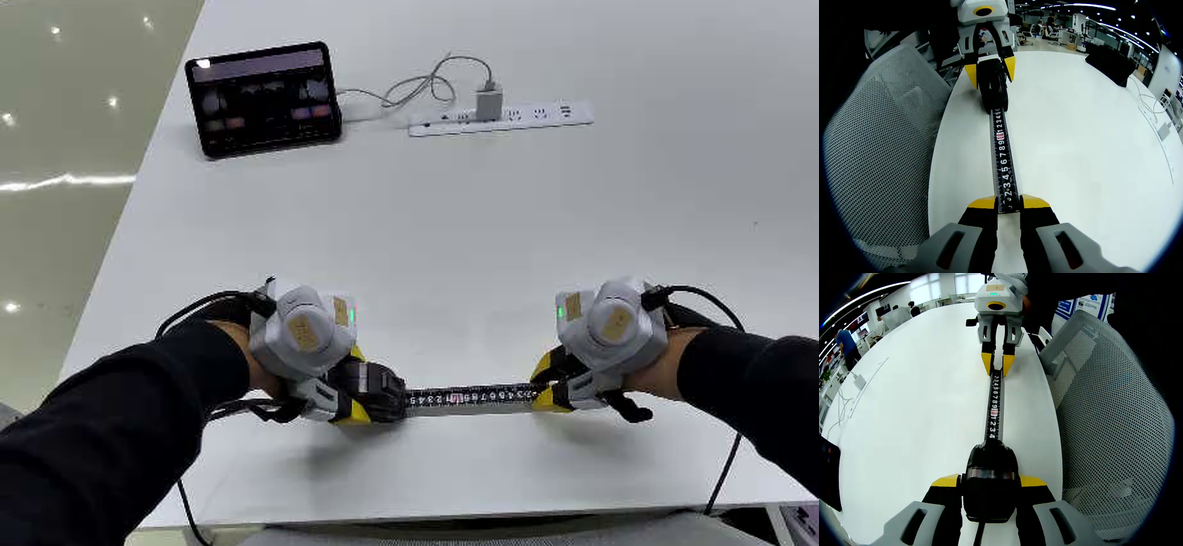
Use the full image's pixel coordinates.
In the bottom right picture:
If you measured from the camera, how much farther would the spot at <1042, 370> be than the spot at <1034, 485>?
191 millimeters
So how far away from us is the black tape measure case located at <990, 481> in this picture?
79 millimeters
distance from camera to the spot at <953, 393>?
220 millimeters
